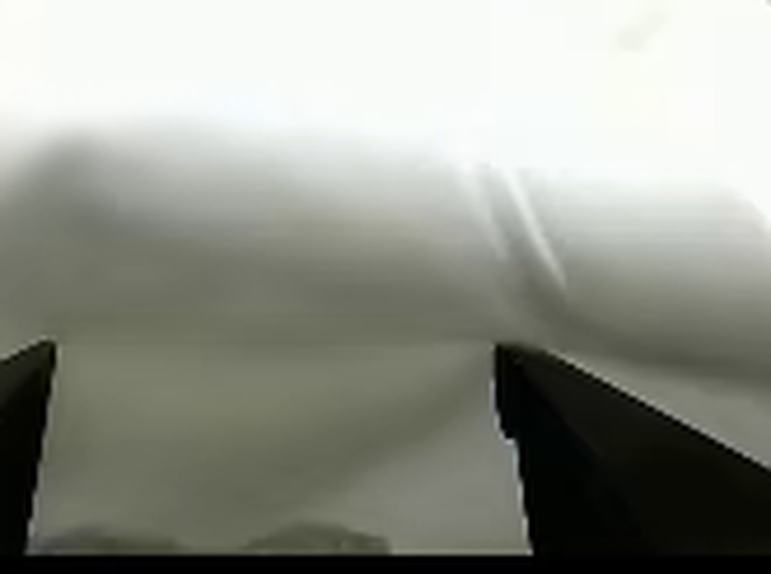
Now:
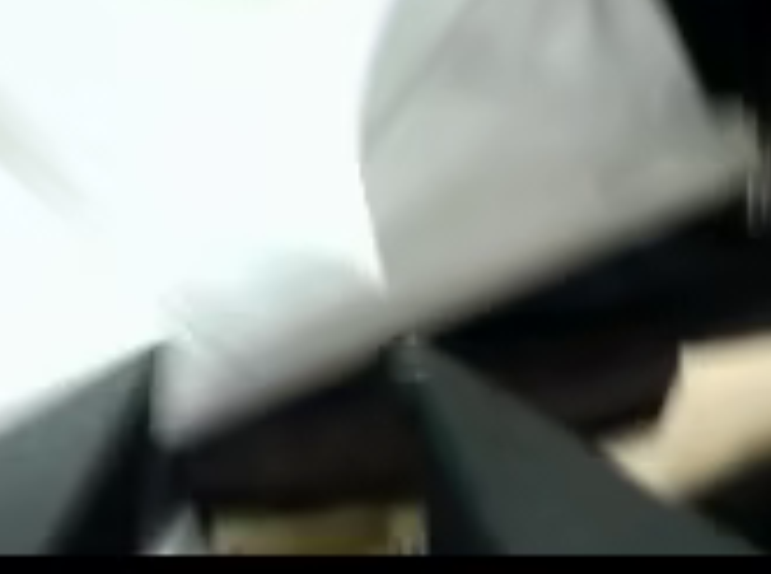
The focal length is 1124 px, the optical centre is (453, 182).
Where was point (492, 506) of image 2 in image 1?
on the gripper
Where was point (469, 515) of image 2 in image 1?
on the gripper
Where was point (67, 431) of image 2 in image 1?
on the gripper
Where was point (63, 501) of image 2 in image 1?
on the gripper
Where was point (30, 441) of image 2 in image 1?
on the gripper
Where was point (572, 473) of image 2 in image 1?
on the gripper
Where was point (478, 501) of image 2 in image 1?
on the gripper
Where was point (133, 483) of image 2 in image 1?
on the gripper
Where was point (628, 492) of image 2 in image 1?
on the gripper
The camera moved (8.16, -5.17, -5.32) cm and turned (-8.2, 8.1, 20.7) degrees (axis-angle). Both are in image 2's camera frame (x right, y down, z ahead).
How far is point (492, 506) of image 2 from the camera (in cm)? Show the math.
Match in image 1: it moves with the camera, so can't triangulate
Depth by eye: about 11.6 cm
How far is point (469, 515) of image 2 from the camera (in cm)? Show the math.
Match in image 1: it moves with the camera, so can't triangulate
Depth by eye: about 12.3 cm
